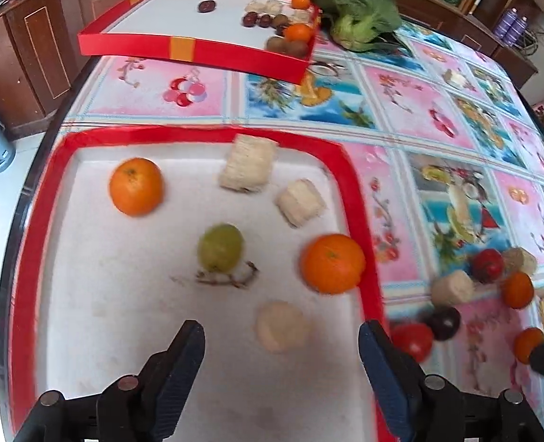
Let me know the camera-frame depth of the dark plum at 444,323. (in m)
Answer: 0.157 m
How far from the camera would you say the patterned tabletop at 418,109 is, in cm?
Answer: 30.0 cm
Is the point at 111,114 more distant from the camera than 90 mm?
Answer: yes
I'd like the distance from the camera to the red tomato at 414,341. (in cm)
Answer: 14.5 cm
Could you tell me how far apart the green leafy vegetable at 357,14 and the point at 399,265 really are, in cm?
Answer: 31.0 cm
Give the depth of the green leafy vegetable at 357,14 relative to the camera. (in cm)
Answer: 29.0 cm
